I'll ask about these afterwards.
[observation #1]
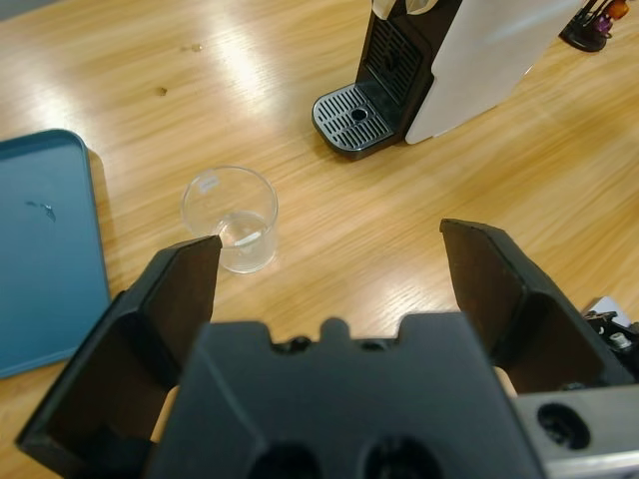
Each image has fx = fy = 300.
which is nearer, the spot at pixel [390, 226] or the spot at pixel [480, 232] the spot at pixel [480, 232]
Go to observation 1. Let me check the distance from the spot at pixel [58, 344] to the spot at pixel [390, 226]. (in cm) approx. 33.8 centimetres
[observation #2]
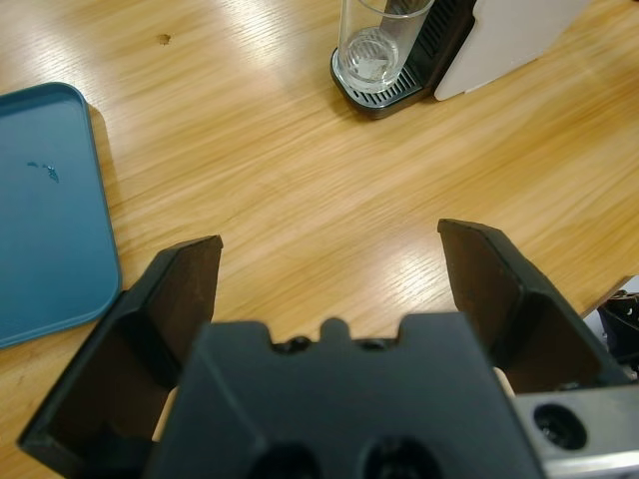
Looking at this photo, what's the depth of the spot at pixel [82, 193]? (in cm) approx. 27.3 centimetres
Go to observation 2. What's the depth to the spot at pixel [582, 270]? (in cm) approx. 31.3 centimetres
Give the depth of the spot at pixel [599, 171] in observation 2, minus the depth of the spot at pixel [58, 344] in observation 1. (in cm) 8.4 centimetres
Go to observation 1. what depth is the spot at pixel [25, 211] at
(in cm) approx. 28.7 centimetres
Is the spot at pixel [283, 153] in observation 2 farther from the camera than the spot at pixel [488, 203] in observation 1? no
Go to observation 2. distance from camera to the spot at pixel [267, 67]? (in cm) approx. 32.0 centimetres
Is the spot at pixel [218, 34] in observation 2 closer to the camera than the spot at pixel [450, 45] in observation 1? no
